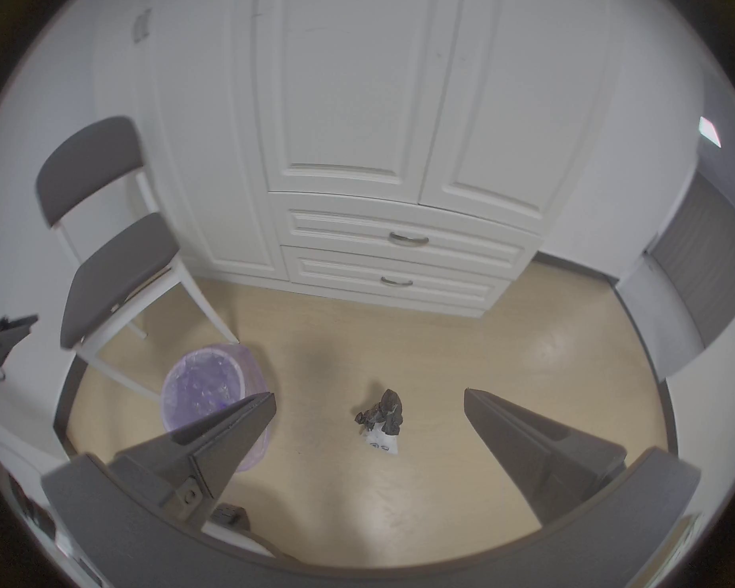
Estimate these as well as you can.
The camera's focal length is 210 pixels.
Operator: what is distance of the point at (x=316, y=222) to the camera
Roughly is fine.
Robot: 55 centimetres
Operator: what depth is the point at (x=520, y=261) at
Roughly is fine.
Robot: 55 centimetres
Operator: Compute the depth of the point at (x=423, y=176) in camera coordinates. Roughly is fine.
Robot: 43 centimetres
